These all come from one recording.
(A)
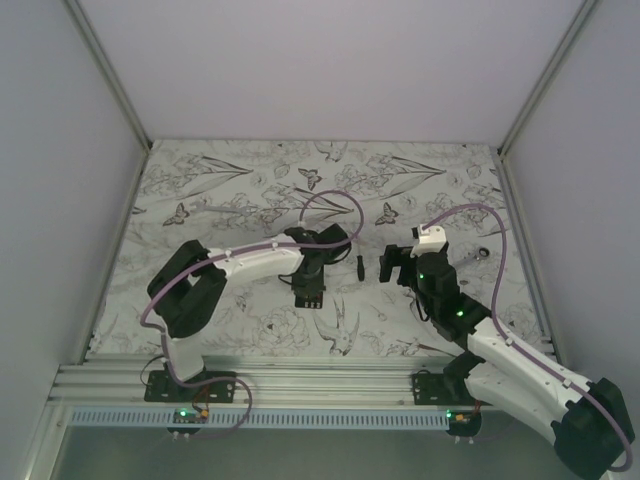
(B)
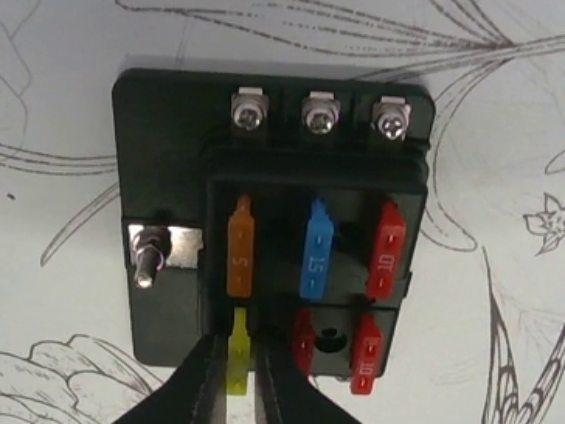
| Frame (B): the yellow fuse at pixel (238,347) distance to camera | 141 mm |
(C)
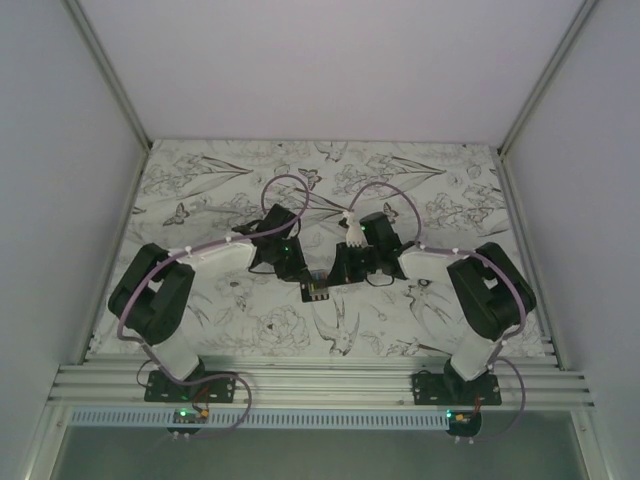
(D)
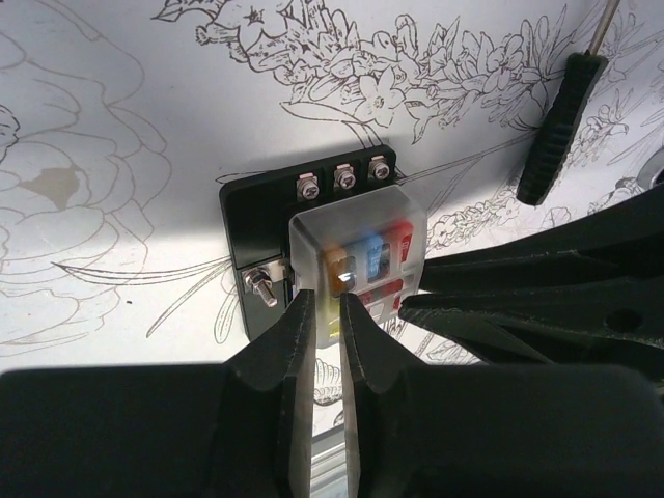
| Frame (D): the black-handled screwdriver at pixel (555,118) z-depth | 191 mm |
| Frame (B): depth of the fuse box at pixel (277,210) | 131 mm |
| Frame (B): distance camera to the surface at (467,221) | 156 mm |
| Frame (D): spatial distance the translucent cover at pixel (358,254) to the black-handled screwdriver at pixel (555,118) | 124 mm |
